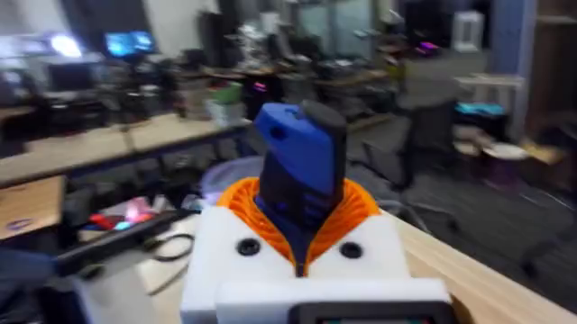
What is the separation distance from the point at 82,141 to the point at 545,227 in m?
3.306

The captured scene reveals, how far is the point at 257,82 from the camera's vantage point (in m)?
4.429

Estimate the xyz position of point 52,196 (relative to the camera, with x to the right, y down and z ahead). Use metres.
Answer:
(-1.095, 0.181, 1.502)

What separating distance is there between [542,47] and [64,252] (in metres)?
3.652

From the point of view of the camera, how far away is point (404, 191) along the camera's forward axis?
201.3 centimetres

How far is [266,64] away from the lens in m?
4.645

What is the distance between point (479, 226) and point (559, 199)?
845mm

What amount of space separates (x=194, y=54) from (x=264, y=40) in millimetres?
1054

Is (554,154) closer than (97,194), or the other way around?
(97,194)

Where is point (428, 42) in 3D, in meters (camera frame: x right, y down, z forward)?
(2.164, -1.828, 5.246)

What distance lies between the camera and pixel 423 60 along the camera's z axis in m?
5.464

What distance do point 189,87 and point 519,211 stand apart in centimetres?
270.0

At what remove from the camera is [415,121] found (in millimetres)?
1740

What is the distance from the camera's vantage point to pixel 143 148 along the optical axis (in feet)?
6.561

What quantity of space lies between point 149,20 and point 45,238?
13.092 feet

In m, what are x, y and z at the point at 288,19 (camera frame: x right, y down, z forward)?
(-0.068, -2.040, 4.862)

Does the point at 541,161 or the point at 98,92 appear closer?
the point at 541,161

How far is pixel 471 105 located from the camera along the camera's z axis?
3.323 metres

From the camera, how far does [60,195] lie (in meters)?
1.500

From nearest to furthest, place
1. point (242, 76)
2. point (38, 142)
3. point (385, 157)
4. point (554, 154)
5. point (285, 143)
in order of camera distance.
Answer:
1. point (285, 143)
2. point (385, 157)
3. point (38, 142)
4. point (554, 154)
5. point (242, 76)

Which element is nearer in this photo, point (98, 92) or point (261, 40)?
point (98, 92)

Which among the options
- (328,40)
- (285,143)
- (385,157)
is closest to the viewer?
(285,143)

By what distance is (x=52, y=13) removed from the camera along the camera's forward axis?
4.027m
